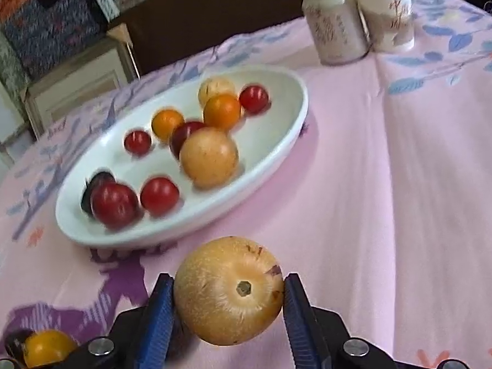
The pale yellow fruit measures 1.5 inches across.
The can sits 13.0 inches from the camera.
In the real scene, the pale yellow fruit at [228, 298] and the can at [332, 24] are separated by 13.1 inches, point to point.
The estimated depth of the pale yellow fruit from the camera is 4.4 inches.
